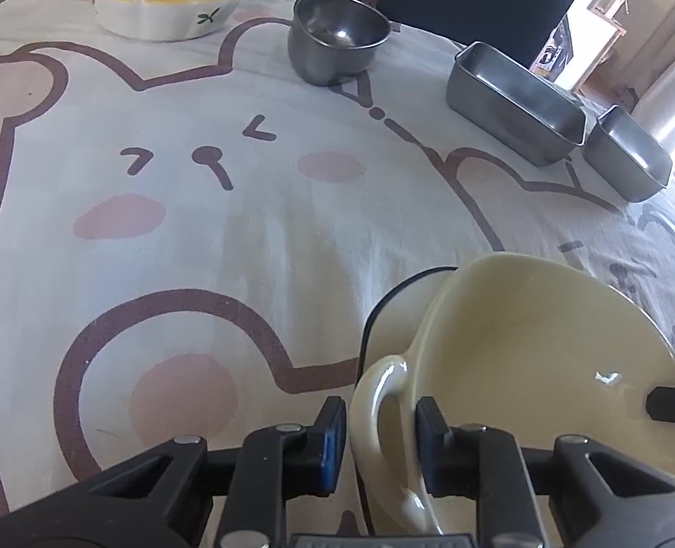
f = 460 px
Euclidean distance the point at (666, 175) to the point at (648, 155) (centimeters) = 5.9
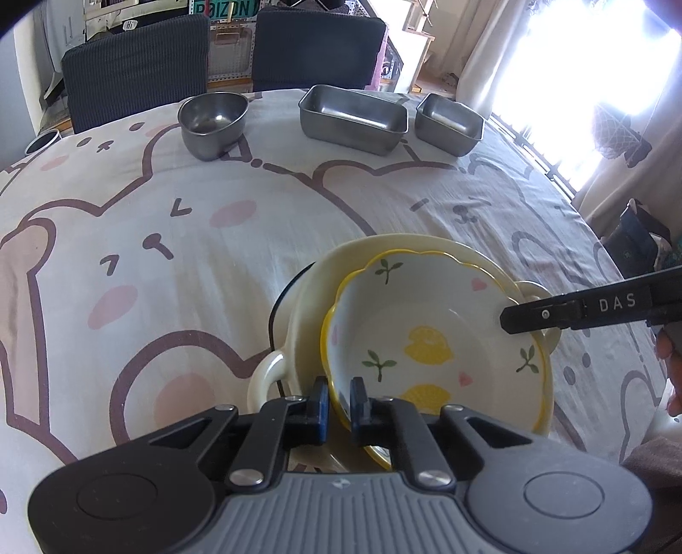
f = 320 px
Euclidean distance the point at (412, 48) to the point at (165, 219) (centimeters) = 233.9
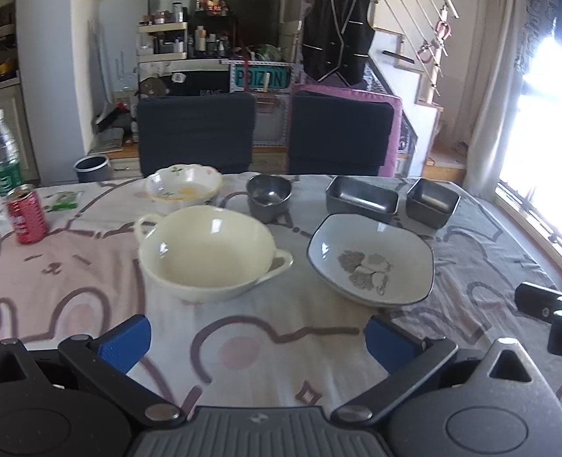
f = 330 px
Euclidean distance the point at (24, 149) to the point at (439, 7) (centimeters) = 323.2
